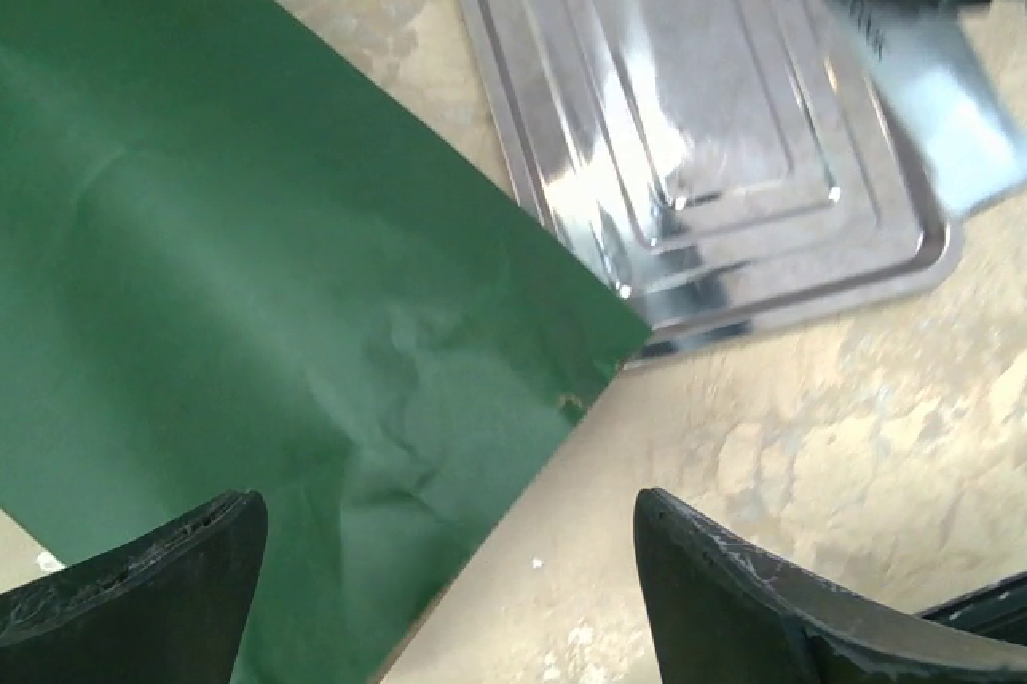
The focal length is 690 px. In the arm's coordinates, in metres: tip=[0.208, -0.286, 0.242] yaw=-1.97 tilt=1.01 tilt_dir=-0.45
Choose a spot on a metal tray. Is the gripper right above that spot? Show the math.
Metal tray: pixel (713, 160)
Spot straight below the gripper: (439, 502)
Error right in the image ≈ 0.165 m
Error up in the image ≈ 0.205 m
Image right, in the arm's axes = (cos(yaw), sin(yaw)) = (cos(-1.97), sin(-1.97)) = (-0.389, -0.921)
Image up, in the arm's axes = (-sin(yaw), cos(yaw)) = (0.921, -0.389)
Move = error right × image right + error up × image up = 0.165 × (-0.389, -0.921) + 0.205 × (0.921, -0.389) = (0.125, -0.232) m
Target = tip + move = (0.208, -0.286) + (0.125, -0.232) = (0.333, -0.518) m
Distance to move = √(0.125² + (-0.232)²) = 0.264 m
Lined up (within 0.02 m)? 0.264 ≥ 0.02, so no
